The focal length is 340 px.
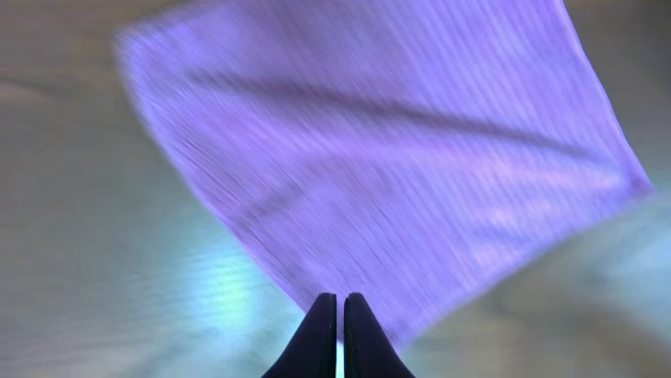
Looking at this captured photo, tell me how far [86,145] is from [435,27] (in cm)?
24.8

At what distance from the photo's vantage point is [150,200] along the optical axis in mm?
229

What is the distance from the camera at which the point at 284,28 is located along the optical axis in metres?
0.23

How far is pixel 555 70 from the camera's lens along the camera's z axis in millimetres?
261

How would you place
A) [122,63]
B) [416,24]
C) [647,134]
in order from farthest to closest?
1. [647,134]
2. [416,24]
3. [122,63]

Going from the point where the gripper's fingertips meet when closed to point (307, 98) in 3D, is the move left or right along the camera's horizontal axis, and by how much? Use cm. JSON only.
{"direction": "left", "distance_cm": 2.0}

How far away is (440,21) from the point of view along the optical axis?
9.45 inches

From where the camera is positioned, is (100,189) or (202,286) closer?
(100,189)

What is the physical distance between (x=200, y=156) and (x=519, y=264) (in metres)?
0.27

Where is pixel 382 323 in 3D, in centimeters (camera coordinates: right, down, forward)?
(3.6, 10.9, 27.6)

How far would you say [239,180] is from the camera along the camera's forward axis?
0.777 feet

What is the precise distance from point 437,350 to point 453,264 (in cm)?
7.8

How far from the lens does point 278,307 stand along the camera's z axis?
0.26 m

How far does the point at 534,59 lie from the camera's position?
256 mm

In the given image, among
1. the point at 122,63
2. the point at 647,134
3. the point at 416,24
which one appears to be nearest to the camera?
the point at 122,63

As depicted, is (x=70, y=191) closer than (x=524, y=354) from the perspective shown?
Yes

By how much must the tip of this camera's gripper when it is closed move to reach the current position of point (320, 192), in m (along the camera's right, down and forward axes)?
(-0.012, -0.032, 0.152)

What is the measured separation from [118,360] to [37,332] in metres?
0.06

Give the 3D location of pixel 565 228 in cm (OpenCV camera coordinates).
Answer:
(19.5, 3.3, 28.9)

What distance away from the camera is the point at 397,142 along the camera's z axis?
0.25 metres

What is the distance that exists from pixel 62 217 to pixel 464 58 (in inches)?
11.76

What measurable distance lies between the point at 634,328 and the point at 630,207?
122 millimetres

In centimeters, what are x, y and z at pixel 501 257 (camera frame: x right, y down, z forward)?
(13.7, 5.7, 28.4)

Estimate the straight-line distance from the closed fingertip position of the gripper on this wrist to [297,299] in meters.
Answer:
0.17

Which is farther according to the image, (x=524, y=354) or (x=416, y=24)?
(x=524, y=354)

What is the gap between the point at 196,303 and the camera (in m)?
0.25

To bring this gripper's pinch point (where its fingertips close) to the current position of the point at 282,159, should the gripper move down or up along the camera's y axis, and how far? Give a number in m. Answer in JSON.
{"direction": "up", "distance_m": 0.055}
